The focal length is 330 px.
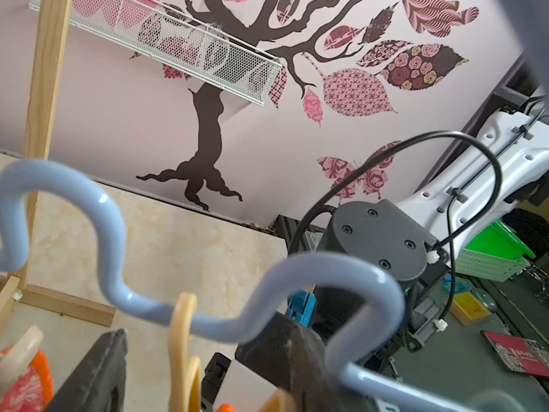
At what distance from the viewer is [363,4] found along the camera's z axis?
606 millimetres

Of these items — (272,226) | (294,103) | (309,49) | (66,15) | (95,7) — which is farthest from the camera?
(272,226)

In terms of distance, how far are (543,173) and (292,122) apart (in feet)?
1.384

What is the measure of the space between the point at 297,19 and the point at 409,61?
0.237 metres

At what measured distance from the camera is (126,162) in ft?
2.326

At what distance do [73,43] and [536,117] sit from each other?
2.248 feet

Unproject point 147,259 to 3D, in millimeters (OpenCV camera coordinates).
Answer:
(-227, 89, 574)

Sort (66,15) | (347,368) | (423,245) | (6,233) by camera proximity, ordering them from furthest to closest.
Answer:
(66,15)
(423,245)
(347,368)
(6,233)

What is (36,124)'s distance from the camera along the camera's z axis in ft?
0.998

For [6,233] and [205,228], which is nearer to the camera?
[6,233]

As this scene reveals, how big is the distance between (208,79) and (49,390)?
0.592m

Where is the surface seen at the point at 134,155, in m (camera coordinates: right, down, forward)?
(-0.319, -0.106, 0.703)

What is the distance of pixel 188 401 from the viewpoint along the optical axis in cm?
9.6

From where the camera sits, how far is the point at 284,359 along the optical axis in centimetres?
15.8

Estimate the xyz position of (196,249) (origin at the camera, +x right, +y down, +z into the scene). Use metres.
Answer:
(-0.157, 0.078, 0.648)

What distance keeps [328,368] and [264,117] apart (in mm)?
657

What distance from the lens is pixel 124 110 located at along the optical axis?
0.637 m

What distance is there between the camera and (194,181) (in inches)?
30.32

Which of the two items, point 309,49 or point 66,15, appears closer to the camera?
point 66,15

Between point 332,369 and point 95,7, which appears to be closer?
point 332,369

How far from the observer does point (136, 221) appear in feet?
2.040

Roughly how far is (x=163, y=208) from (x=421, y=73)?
57.7 centimetres

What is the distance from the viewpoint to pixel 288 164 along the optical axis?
78.4 cm
